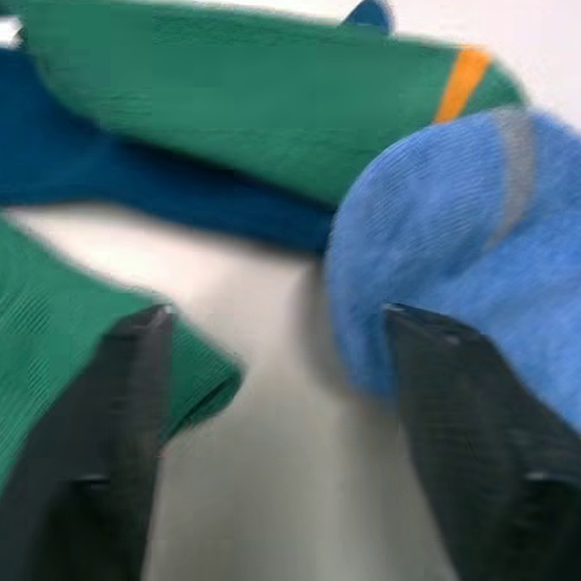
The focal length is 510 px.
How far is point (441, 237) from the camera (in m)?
0.101
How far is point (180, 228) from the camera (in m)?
0.143
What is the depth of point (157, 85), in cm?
12.2
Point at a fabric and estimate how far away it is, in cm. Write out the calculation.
Pixel: (289, 102)
Opposite edges: (211, 161), (235, 10)
Apparent size = sqrt((235 - 211)**2 + (161 - 10)**2) = 153 px
True size ~ 3.8 cm
Distance from the camera = focal length * true size / apparent size = 510 * 3.8 / 153 = 12.7 cm
